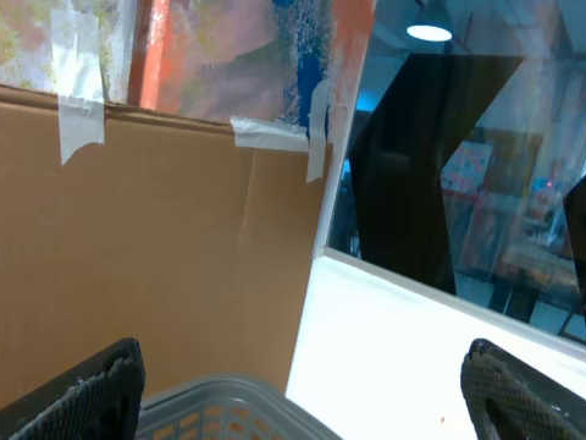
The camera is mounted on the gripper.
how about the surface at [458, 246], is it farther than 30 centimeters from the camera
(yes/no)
yes
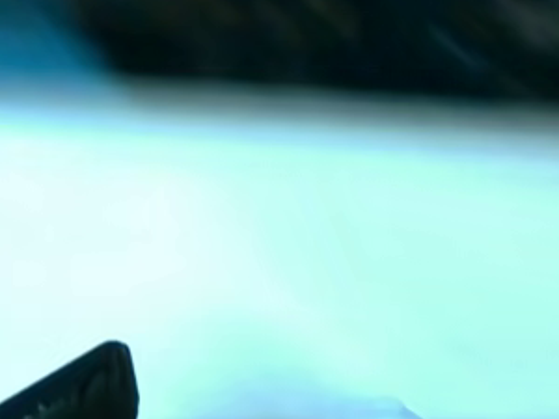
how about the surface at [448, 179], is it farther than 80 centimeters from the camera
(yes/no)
no
